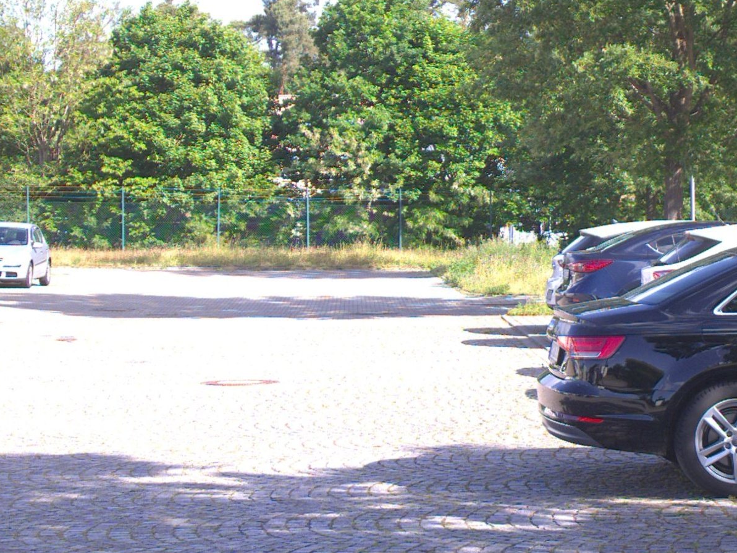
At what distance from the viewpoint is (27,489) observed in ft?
45.0

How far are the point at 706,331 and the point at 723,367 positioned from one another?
23 centimetres

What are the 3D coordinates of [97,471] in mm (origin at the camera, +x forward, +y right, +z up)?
(14647, -1866, -1338)

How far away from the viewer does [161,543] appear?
1112 cm

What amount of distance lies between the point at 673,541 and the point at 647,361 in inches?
51.8

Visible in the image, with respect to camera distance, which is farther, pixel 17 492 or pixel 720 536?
pixel 17 492

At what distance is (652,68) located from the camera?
29918mm

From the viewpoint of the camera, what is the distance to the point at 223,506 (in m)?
12.7

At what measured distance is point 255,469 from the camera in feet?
47.2

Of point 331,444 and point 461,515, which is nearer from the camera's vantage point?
point 461,515

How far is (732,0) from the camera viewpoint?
100 ft

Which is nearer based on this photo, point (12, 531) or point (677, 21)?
point (12, 531)

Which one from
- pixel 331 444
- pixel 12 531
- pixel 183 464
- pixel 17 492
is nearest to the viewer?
pixel 12 531

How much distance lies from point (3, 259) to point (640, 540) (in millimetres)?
38112

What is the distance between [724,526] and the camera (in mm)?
11157

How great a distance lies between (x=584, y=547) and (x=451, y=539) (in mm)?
690

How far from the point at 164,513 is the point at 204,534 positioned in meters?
1.07

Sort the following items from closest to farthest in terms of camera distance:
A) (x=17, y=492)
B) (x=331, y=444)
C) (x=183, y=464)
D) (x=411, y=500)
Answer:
(x=411, y=500) < (x=17, y=492) < (x=183, y=464) < (x=331, y=444)

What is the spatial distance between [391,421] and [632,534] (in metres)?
6.45

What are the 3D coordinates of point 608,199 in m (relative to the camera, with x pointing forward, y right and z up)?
(66.82, 7.58, 2.41)

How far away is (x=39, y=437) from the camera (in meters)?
16.9

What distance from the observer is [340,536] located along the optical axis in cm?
1121

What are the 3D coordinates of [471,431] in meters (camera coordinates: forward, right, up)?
(16.45, 0.80, -1.20)
